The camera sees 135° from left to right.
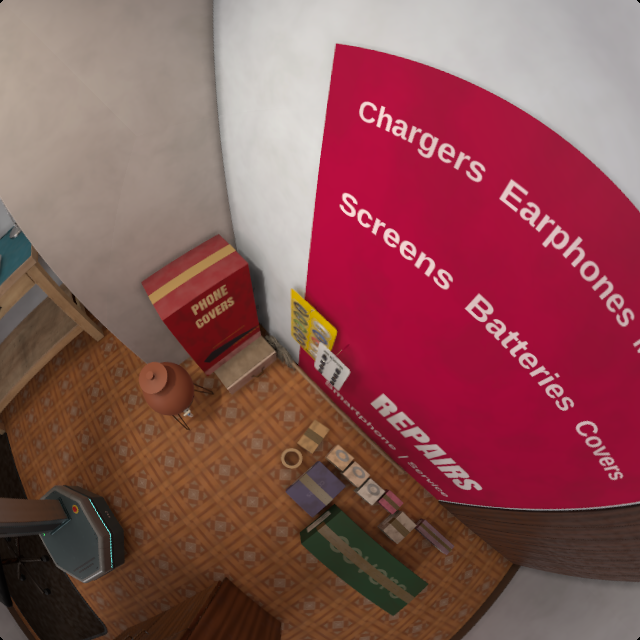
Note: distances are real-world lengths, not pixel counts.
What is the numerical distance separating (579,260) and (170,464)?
175.8 centimetres

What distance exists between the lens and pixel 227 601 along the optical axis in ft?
2.336

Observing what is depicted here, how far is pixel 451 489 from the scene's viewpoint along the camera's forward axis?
1003 mm

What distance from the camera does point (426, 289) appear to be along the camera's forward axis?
519mm

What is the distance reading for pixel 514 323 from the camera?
0.392 metres

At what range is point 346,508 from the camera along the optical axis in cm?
119.9

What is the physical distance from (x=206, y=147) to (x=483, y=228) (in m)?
0.848

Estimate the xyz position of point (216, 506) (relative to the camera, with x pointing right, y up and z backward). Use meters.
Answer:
(-0.547, -0.986, -1.126)

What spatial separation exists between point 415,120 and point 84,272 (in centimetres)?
101.3

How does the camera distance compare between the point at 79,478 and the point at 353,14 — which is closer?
the point at 353,14

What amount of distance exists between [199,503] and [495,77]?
5.917 ft

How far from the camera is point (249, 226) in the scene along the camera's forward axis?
97.1 cm

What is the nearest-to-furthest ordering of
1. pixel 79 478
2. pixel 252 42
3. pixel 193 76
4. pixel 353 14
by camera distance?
pixel 353 14 < pixel 252 42 < pixel 193 76 < pixel 79 478

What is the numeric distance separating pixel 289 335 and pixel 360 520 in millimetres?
1083

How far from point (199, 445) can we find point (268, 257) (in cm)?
107.4

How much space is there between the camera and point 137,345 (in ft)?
3.618

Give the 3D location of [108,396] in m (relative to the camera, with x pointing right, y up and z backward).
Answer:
(-1.348, -0.487, -1.314)

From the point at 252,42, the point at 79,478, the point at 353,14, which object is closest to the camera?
the point at 353,14

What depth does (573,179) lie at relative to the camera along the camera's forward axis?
0.196m

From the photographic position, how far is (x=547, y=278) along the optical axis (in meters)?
0.301

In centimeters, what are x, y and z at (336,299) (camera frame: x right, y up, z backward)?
(4.9, 6.1, -81.1)

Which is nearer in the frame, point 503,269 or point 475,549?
point 503,269

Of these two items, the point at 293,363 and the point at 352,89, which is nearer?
the point at 352,89
